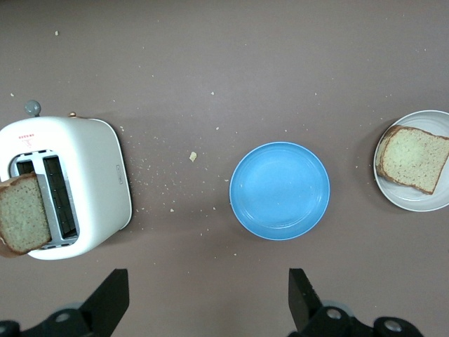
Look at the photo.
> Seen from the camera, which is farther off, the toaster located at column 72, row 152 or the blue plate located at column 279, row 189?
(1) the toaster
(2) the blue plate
2
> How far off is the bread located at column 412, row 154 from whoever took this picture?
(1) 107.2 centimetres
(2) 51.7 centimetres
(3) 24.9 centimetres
2
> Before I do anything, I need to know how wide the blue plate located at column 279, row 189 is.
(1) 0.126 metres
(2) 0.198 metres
2
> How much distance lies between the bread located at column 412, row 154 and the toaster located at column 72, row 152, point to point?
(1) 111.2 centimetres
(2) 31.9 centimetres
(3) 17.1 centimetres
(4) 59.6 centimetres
4
